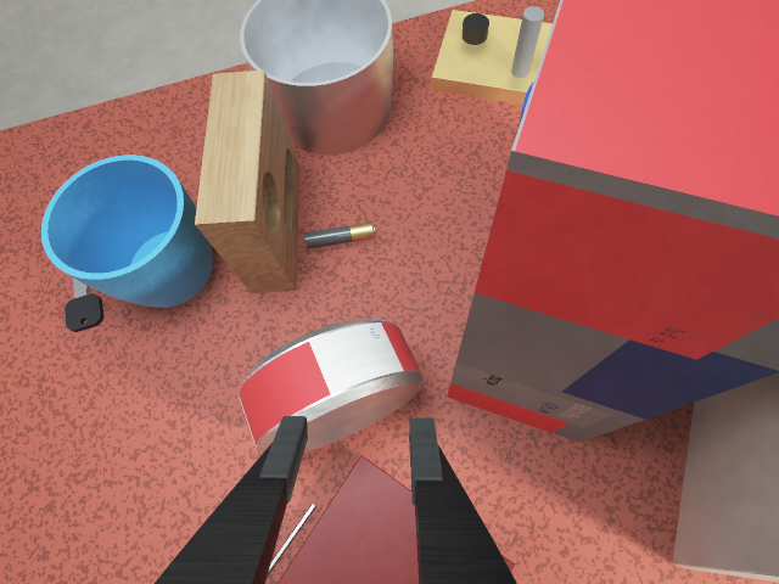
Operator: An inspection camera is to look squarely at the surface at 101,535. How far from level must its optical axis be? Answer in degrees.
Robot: 90°.
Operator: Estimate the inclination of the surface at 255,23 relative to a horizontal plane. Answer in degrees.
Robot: 89°.
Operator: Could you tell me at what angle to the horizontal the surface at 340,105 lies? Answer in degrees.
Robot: 88°.
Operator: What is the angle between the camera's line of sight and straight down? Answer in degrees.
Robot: 23°.
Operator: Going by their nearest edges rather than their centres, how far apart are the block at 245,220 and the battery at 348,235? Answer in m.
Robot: 0.006 metres.
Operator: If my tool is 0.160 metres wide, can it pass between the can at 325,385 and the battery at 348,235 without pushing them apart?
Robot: No.
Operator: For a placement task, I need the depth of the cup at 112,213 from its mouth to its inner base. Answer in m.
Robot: 0.063 metres.
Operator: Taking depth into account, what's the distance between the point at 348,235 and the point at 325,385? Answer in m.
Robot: 0.135 metres.
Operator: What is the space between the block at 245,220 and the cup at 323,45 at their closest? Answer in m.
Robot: 0.010 metres.
